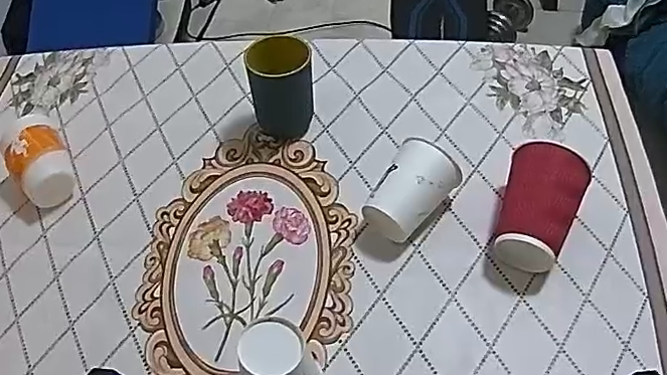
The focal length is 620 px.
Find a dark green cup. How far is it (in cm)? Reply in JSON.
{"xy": [280, 84], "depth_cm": 64.7}
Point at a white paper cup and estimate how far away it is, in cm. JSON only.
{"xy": [411, 190], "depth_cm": 63.0}
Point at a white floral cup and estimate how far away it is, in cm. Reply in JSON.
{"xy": [278, 371], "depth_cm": 46.8}
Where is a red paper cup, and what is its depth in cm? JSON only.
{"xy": [539, 205], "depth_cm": 60.6}
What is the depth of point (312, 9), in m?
1.33
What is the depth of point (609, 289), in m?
0.61
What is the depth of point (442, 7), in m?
1.83
